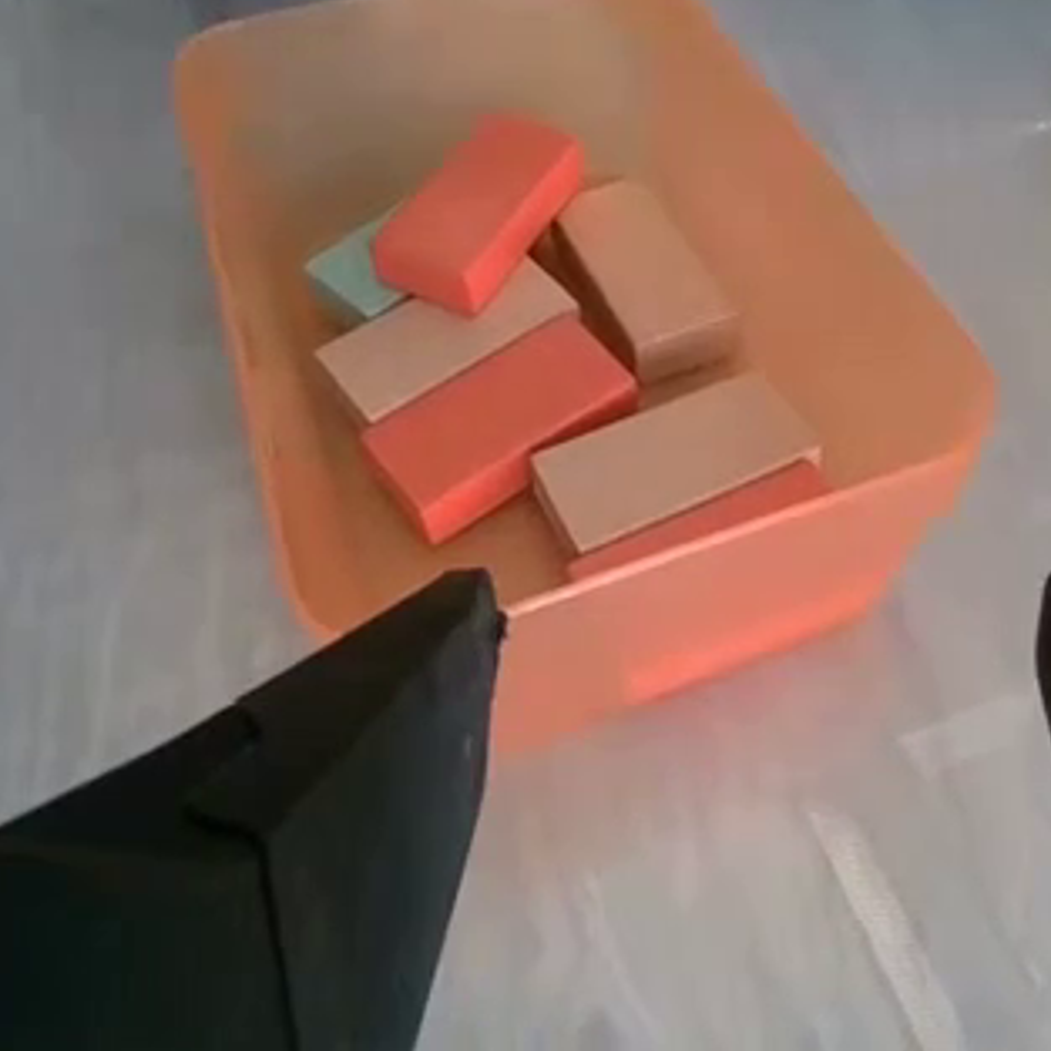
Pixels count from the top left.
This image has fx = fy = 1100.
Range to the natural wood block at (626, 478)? Around 10 inches
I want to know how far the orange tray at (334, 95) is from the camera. Around 11 inches
